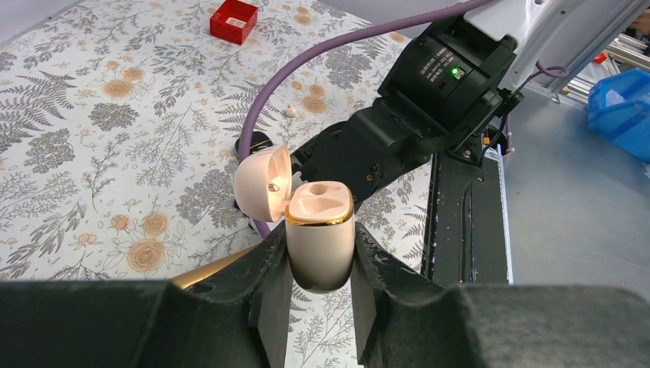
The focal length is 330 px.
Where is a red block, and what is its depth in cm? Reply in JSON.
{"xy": [233, 21], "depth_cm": 66.6}
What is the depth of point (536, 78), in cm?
84.3
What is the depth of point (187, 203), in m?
0.430
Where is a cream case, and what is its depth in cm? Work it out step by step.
Pixel: (316, 208)
Opposite edges: (258, 151), (349, 271)
Size in pixels = √((349 - 258)² + (271 - 151)²) = 151 px
Actual size ≈ 4.8 cm
Depth = focal length × actual size / size in pixels = 330 × 4.8 / 151 = 10.5 cm
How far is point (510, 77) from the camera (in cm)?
50.8
